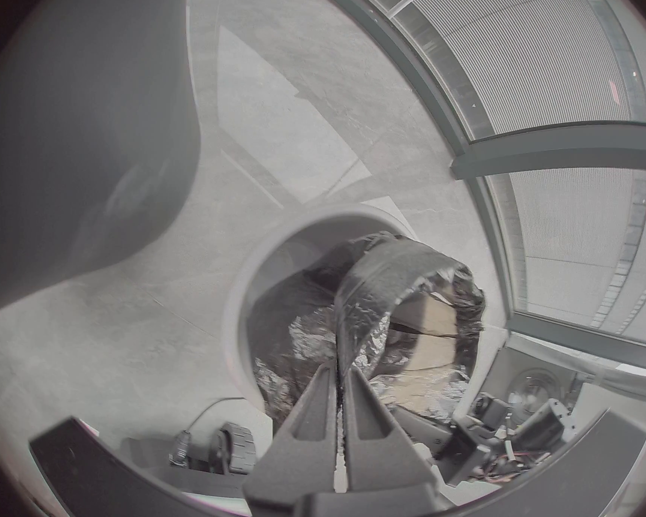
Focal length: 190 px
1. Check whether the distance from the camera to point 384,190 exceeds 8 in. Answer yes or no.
Yes
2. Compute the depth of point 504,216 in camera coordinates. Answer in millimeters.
Estimated at 710 mm.
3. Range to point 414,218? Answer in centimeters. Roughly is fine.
Somewhere near 53 cm.
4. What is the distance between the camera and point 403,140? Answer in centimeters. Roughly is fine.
Maybe 49 cm.
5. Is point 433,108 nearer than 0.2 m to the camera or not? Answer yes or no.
No
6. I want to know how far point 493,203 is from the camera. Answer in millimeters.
It's roughly 707 mm from the lens.
